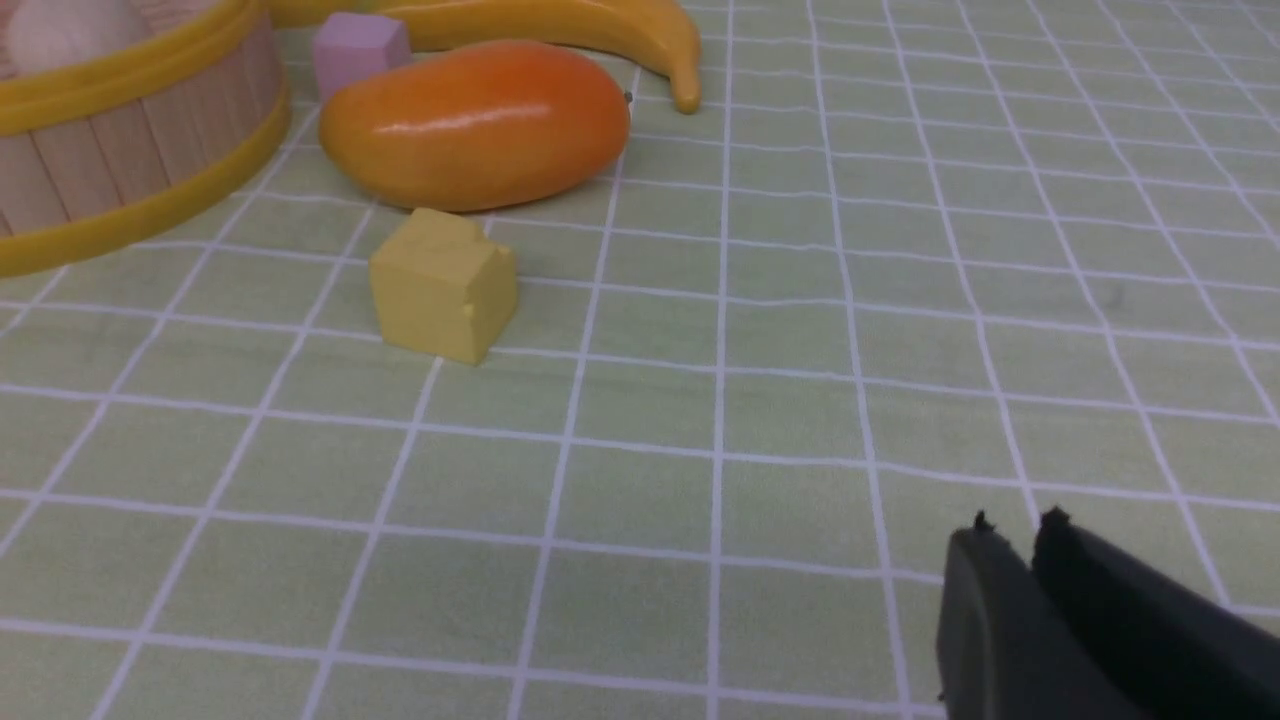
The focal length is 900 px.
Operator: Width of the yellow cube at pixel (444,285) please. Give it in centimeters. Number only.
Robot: 5.3
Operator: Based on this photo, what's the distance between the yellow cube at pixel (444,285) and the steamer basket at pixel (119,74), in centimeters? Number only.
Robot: 14.1
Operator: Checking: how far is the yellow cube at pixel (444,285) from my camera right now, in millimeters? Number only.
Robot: 290
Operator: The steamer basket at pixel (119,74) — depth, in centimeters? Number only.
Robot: 31.3
